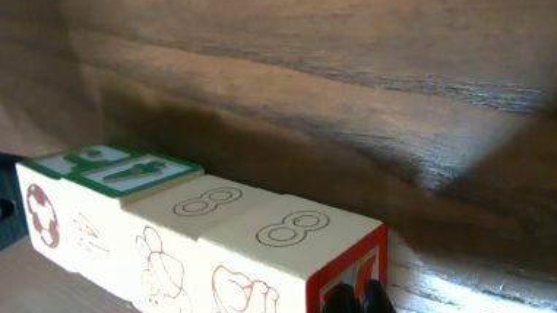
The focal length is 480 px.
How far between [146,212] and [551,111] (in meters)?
0.092

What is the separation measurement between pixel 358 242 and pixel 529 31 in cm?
5.3

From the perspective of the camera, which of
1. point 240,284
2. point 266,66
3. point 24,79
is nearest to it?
point 240,284

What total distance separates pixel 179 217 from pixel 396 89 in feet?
0.190

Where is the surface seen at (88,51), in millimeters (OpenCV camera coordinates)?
(-65, -37, 175)

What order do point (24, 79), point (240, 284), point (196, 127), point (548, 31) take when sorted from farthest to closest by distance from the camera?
1. point (24, 79)
2. point (196, 127)
3. point (240, 284)
4. point (548, 31)

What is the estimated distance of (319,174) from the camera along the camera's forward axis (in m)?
0.117

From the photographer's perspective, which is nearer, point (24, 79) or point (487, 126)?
point (487, 126)

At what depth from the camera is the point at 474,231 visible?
0.303ft

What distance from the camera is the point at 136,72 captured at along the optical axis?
15.8cm

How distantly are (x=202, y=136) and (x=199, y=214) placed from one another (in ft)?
0.112

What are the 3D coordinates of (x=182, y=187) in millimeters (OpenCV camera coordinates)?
(-26, 9, 135)

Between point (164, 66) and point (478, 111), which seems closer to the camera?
point (478, 111)

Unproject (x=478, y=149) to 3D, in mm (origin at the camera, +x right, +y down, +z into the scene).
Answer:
(39, -1, 87)

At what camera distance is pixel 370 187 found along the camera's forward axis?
0.352 feet

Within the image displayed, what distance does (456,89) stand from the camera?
0.088m

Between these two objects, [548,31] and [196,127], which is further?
[196,127]

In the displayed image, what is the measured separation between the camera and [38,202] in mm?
154

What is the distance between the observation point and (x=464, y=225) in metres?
0.094

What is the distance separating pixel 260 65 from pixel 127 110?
0.215 ft

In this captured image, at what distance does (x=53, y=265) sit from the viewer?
0.816 ft

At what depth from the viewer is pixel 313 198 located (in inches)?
4.74
